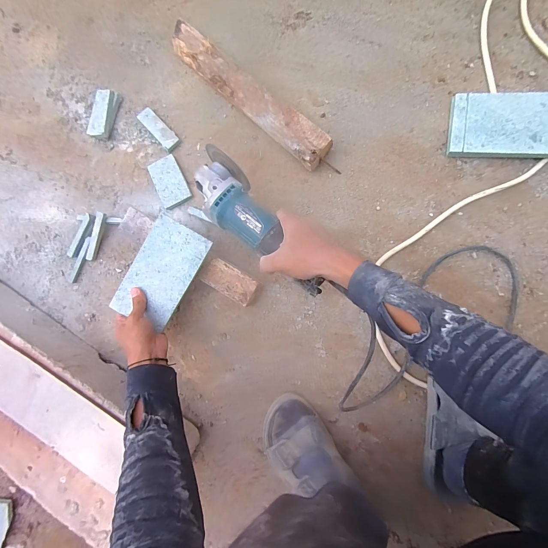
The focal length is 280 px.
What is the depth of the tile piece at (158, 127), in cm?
58.2
